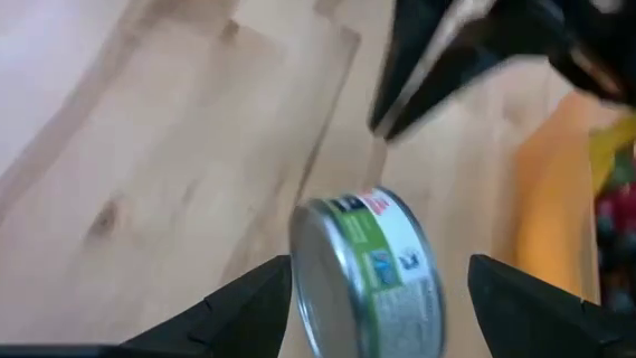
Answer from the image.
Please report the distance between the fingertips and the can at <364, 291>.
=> 1.2 centimetres.
